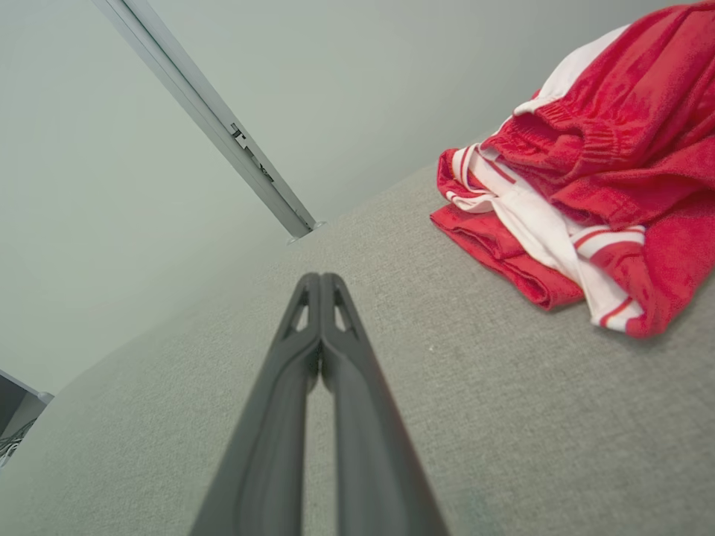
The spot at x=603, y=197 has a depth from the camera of 20.2 cm.
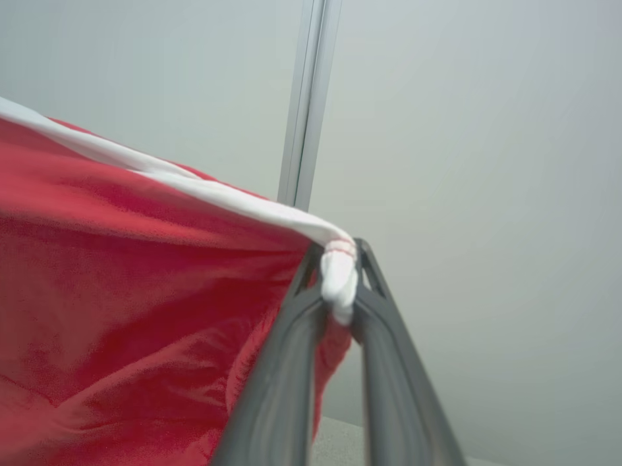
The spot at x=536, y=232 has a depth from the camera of 54.6 cm.
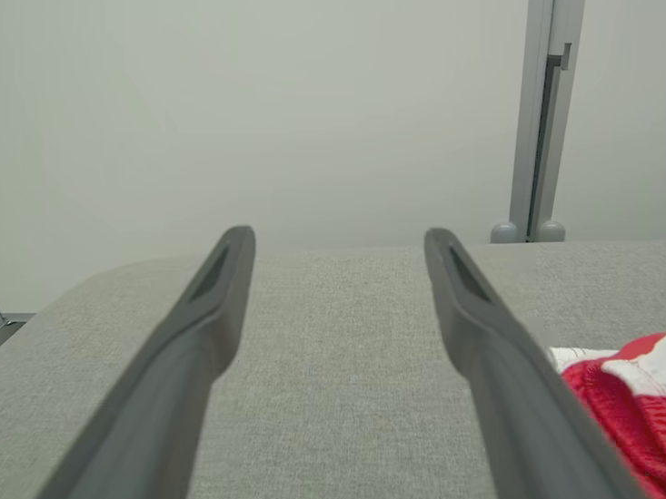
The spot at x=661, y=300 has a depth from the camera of 30.4 cm.
